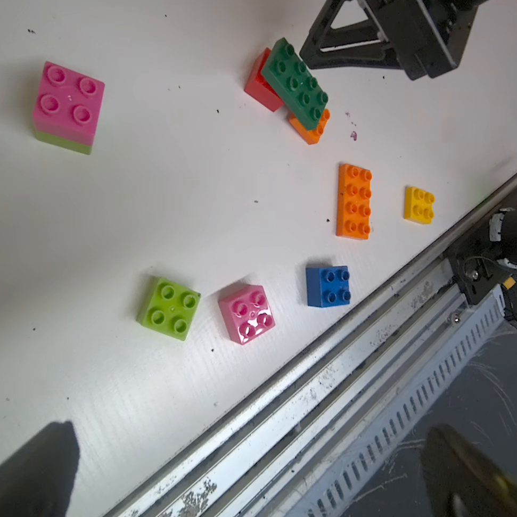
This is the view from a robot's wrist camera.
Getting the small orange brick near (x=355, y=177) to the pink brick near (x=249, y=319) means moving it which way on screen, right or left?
left
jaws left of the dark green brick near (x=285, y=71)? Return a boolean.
true
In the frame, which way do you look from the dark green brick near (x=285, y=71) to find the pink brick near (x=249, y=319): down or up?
down
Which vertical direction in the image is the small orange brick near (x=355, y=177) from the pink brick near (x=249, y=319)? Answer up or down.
up
